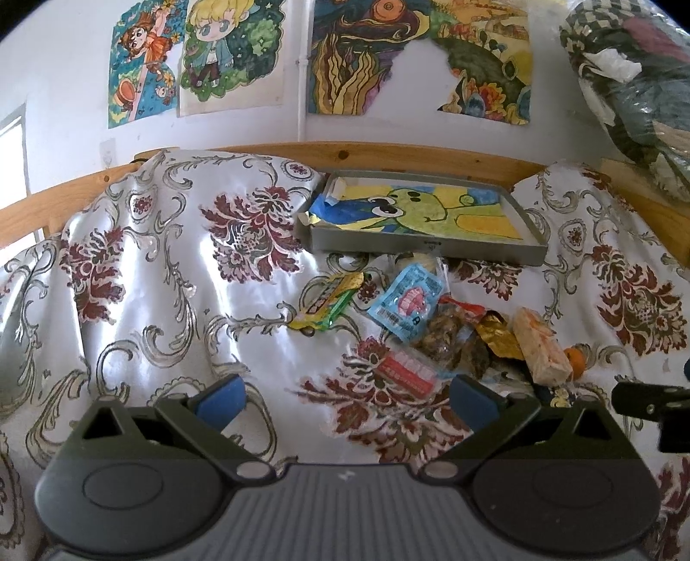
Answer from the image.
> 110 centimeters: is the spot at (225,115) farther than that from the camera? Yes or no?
No
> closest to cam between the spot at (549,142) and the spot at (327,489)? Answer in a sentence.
Comparing the spot at (549,142) and the spot at (327,489), the smaller distance from the camera belongs to the spot at (327,489).
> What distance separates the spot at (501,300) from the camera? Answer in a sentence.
The distance between the lens and the spot at (501,300) is 38.8 centimeters.
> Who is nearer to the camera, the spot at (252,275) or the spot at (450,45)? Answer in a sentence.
Checking the spot at (252,275) against the spot at (450,45), the one with less depth is the spot at (252,275).
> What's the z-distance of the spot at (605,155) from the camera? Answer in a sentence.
Relative to the camera, the spot at (605,155) sits at a depth of 60.0 centimeters.
